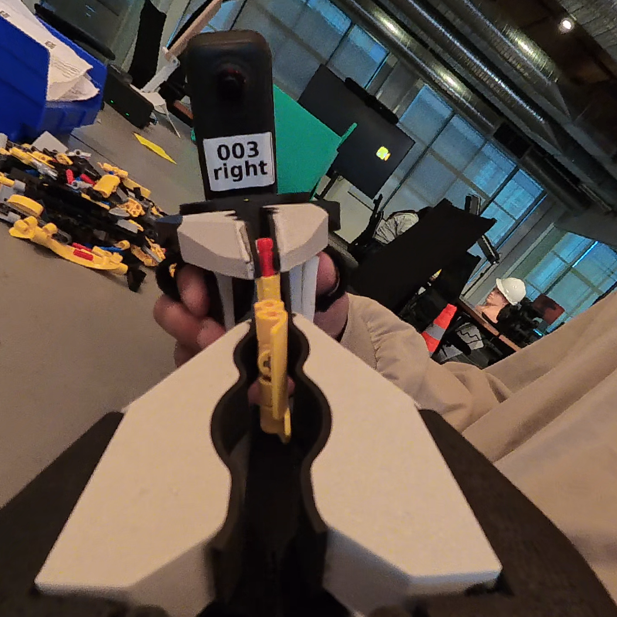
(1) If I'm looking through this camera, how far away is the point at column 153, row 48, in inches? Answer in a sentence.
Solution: The point at column 153, row 48 appears at a camera distance of 117.6 in.
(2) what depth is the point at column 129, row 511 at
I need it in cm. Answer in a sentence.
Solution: In this image, the depth of the point at column 129, row 511 is roughly 6.9 cm.
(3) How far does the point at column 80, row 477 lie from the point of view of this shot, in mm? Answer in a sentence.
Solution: The point at column 80, row 477 is at a depth of 75 mm.
